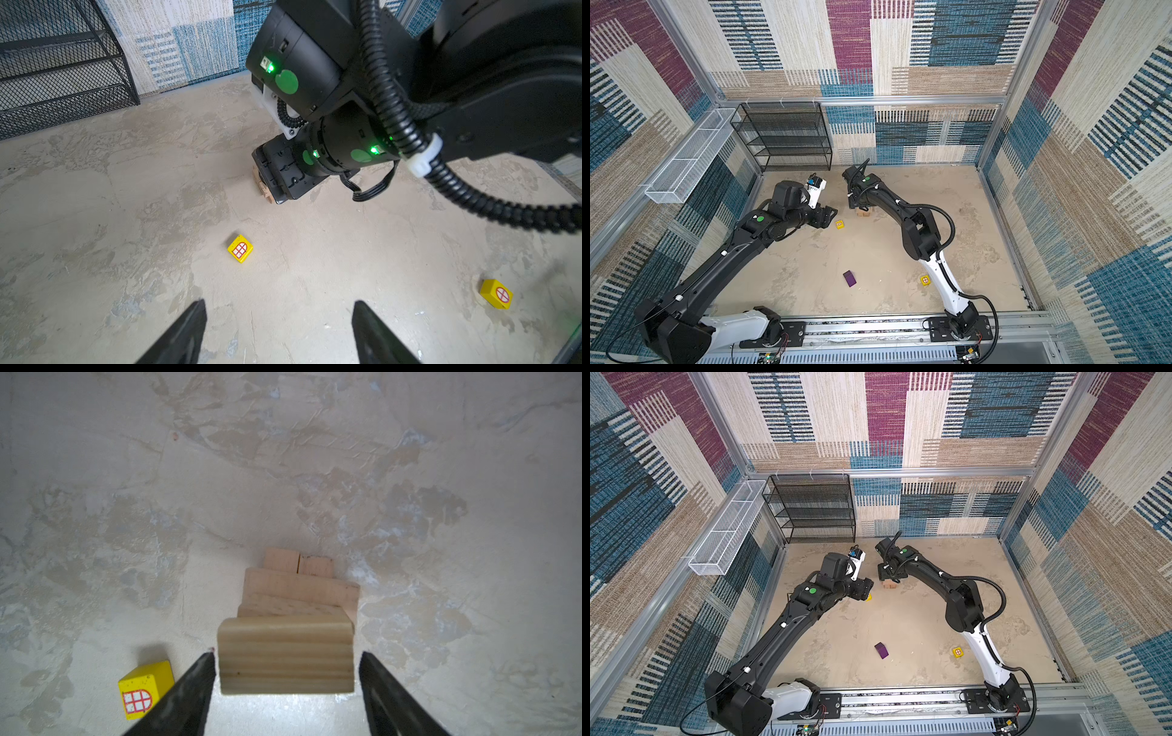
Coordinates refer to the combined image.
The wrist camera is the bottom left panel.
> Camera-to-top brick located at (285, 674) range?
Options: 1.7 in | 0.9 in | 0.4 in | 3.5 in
3.5 in
